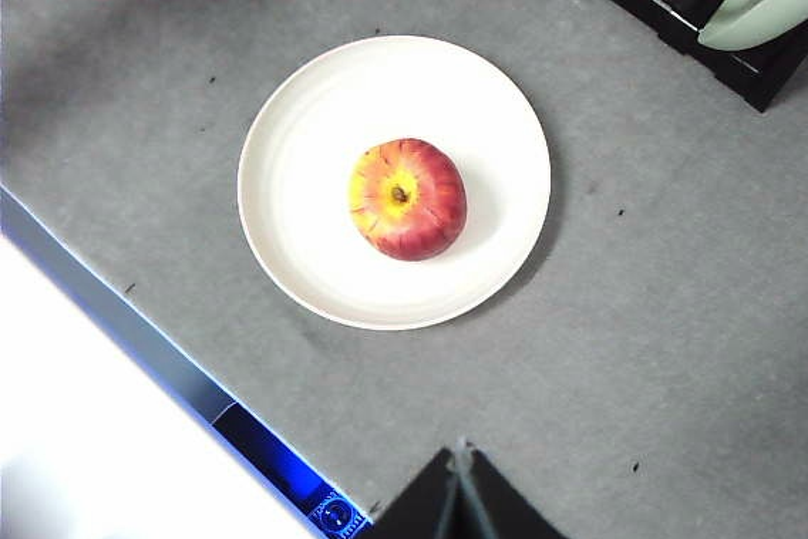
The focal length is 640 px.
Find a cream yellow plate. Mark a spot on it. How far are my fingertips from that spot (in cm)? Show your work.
Where the fingertips would meet: pixel (465, 461), depth ≈ 13.4 cm
Cream yellow plate: pixel (306, 228), depth ≈ 42.3 cm
Forward = object depth - fingertip depth = 42.3 - 13.4 = 28.9 cm
Right of the fingertips ≈ -10.5 cm
Down from the fingertips ≈ -9.8 cm
Straight-line distance = √(forward² + right² + down²) = √(28.9² + (-10.5)² + (-9.8)²) = 32.3 cm
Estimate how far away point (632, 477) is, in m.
0.391
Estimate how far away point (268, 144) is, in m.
0.425
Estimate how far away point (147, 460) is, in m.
0.393
